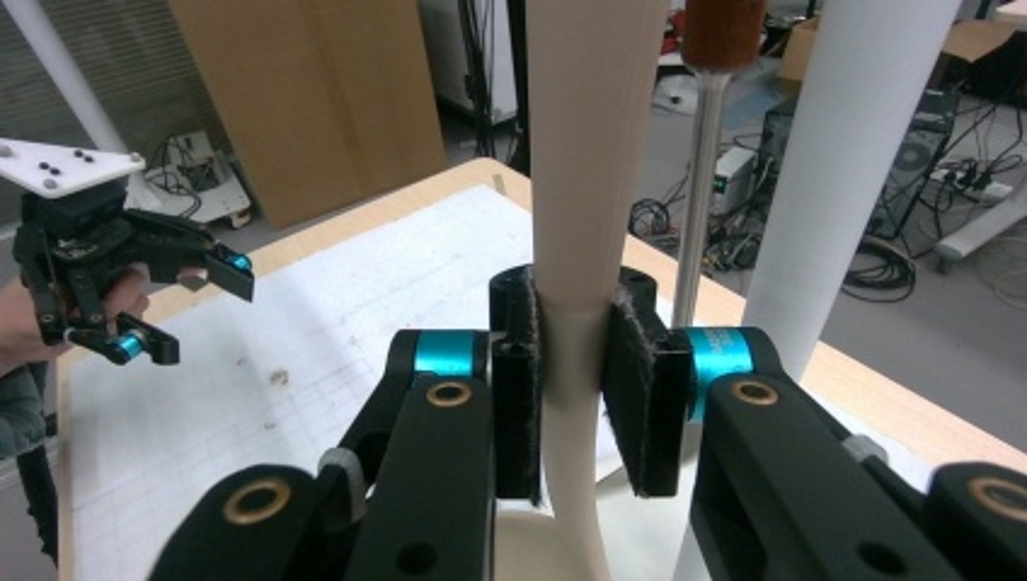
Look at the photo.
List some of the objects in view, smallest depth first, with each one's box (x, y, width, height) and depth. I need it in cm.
1. white cylindrical tube: [744, 0, 215, 378], 8.9 cm
2. white cylindrical tube: [2, 0, 158, 208], 163.4 cm
3. cardboard box: [170, 0, 276, 228], 183.3 cm
4. cardboard box: [778, 17, 237, 63], 199.4 cm

